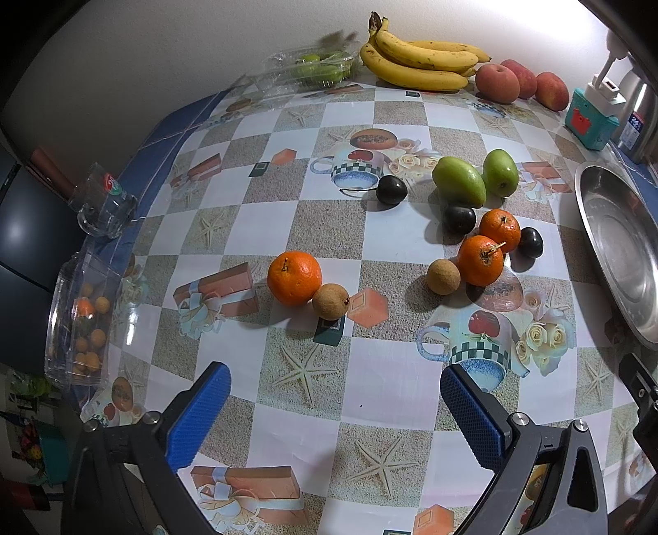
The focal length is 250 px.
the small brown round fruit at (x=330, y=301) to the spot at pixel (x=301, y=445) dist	10.6 cm
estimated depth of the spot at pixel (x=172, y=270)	23.6 cm
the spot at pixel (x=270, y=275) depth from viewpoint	17.4 cm
